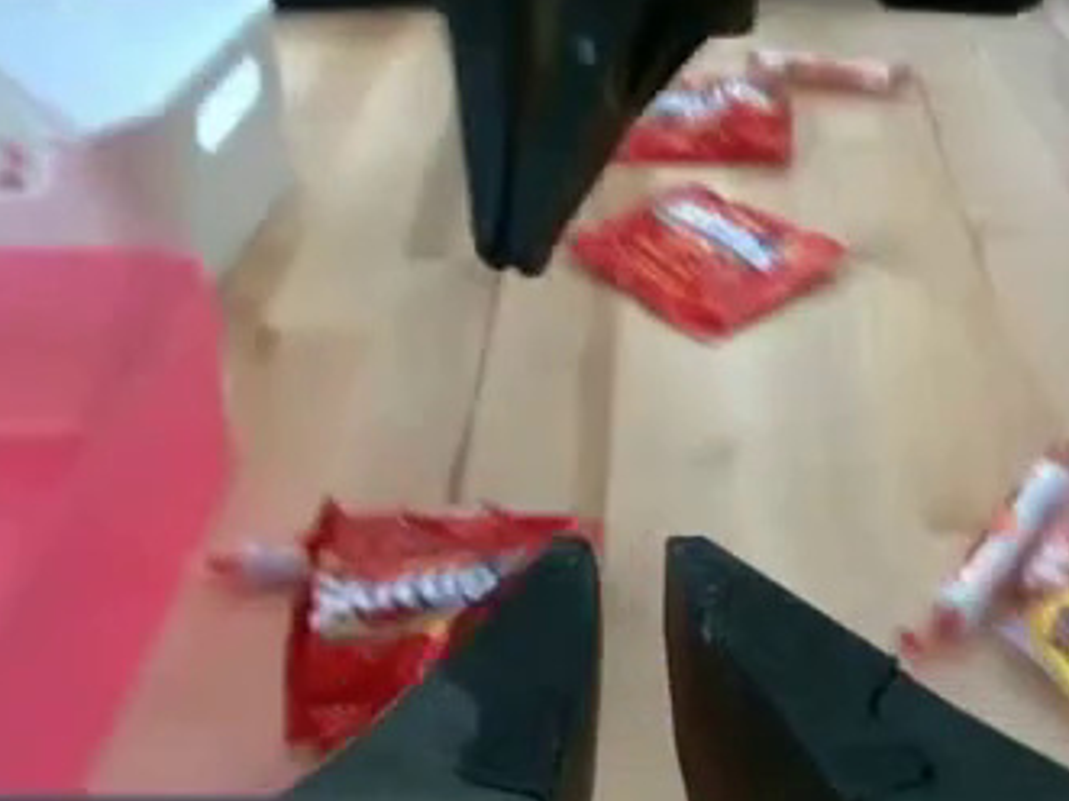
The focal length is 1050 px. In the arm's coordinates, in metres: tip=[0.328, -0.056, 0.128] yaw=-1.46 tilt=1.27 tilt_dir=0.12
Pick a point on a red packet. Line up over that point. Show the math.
Red packet: pixel (415, 592)
Spot straight below the gripper: below the image
Offset right in the image: about -0.047 m
Offset up in the image: about 0.105 m
Image right, in the arm's axes = (cos(yaw), sin(yaw)) = (cos(-1.46), sin(-1.46)) = (0.111, -0.994)
Image up, in the arm's axes = (-sin(yaw), cos(yaw)) = (0.994, 0.111)
Move = offset right * image right + offset up * image up = -0.047 * (0.111, -0.994) + 0.105 * (0.994, 0.111) = (0.099, 0.058) m
New position = tip + move = (0.328, -0.056) + (0.099, 0.058) = (0.427, 0.002) m
Length of the move = sqrt(0.099^2 + 0.058^2) = 0.115 m
Lined up before the move (within 0.02 m)? 0.115 >= 0.02, so no
